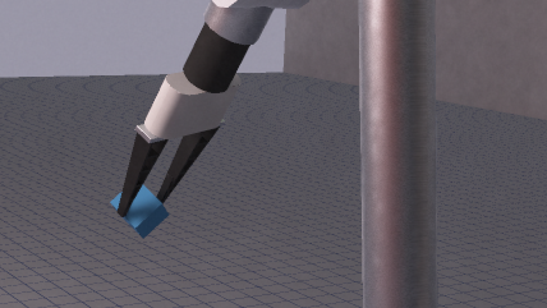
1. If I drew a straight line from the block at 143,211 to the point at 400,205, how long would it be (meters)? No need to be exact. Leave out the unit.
0.4
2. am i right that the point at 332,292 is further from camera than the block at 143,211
Yep
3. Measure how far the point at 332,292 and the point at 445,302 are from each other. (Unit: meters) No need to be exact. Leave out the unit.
0.2
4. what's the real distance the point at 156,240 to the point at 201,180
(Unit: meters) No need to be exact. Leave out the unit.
0.6
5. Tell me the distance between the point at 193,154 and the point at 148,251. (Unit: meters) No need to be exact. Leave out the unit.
0.8
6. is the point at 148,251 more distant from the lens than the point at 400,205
Yep
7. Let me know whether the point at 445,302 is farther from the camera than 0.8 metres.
Yep
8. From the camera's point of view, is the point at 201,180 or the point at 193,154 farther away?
point at 201,180
